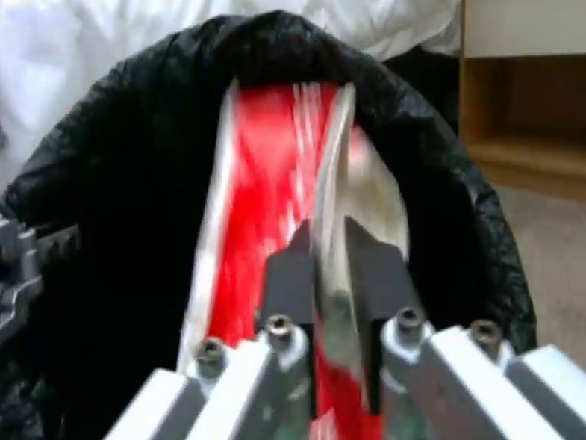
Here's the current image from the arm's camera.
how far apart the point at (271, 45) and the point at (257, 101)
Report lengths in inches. 1
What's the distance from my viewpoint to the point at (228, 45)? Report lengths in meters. 0.21
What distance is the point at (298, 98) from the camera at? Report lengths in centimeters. 20
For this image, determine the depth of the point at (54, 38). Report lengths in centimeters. 45
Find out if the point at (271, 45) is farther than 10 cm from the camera yes
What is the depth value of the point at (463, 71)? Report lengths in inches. 40
